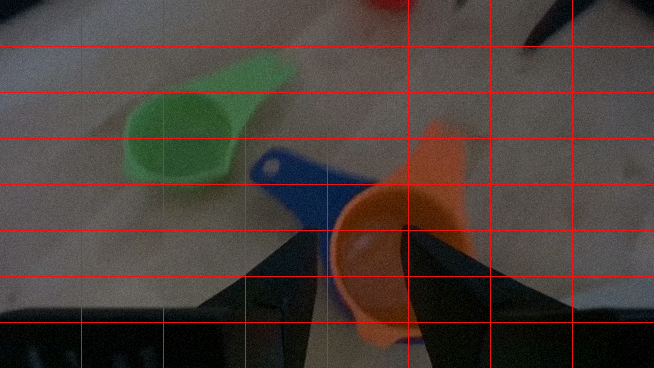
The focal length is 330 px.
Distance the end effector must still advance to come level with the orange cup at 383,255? 0.085 m
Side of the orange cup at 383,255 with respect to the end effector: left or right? right
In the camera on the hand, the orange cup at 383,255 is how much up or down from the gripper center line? 0.056 m down
